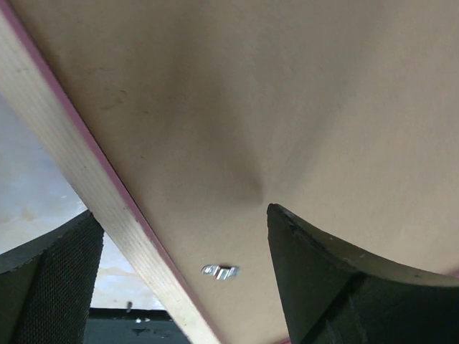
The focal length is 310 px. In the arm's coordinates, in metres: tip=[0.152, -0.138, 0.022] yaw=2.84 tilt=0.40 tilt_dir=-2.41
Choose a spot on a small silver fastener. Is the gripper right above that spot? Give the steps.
Small silver fastener: at (222, 272)
Going straight down, the gripper lands at: (184, 207)
Gap right in the picture ≈ 0.022 m
Gap up in the picture ≈ -0.052 m
Picture right, in the arm's axes = (cos(yaw), sin(yaw)) = (cos(2.84), sin(2.84)) = (-0.955, 0.297)
Picture up, in the arm's axes = (-sin(yaw), cos(yaw)) = (-0.297, -0.955)
Move = gap right × picture right + gap up × picture up = 0.022 × (-0.955, 0.297) + (-0.052) × (-0.297, -0.955) = (-0.006, 0.056) m
New position = tip + move = (0.152, -0.138) + (-0.006, 0.056) = (0.146, -0.082) m
Distance to move = √((-0.006)² + 0.056²) = 0.056 m
Lined up (within 0.02 m)? 0.056 ≥ 0.02, so no
